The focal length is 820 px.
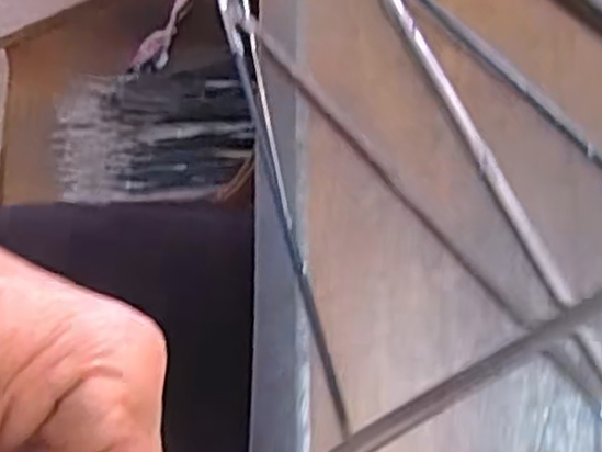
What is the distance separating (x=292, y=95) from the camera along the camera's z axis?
0.898 ft

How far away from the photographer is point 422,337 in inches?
9.41

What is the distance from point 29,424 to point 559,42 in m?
0.204

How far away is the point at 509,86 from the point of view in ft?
0.878

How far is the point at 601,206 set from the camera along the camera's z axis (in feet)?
0.833

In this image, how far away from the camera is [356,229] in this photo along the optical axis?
10.04 inches

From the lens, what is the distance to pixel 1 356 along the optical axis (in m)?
0.169

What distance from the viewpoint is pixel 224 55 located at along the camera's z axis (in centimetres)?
97.3

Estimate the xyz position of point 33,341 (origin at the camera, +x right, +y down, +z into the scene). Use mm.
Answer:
(-53, 23, 171)

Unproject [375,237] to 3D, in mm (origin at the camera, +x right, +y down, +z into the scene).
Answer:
(23, 4, 253)

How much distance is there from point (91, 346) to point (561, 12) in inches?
7.73

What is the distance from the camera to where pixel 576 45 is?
27.5cm

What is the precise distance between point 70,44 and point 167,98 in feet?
0.479

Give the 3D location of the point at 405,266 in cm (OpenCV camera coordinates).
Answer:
(3.2, 1.2, 24.8)

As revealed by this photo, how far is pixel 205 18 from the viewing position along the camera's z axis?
0.967 m
